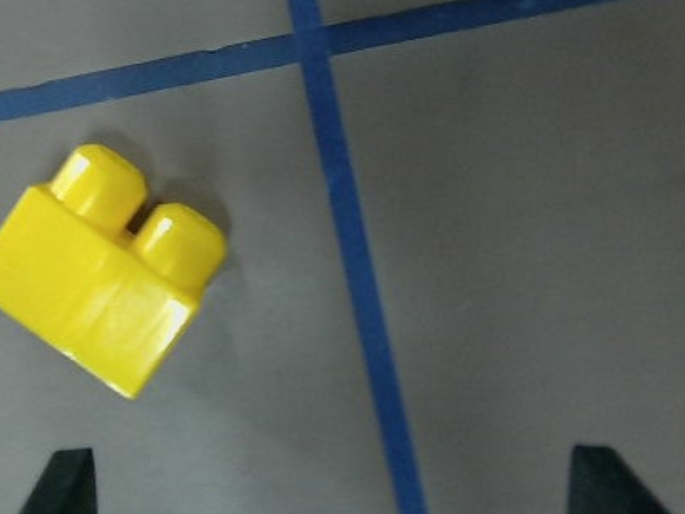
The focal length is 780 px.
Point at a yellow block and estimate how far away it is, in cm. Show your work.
Pixel: (101, 292)
Opposite edges: (18, 203), (188, 323)
Apparent size = √((188 - 18)² + (323 - 203)²) = 208 px
True size ≈ 6.2 cm
Distance = focal length × true size / apparent size = 780 × 6.2 / 208 = 23.2 cm
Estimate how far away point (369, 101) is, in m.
0.260
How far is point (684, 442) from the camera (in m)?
0.267
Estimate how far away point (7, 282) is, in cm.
23.3
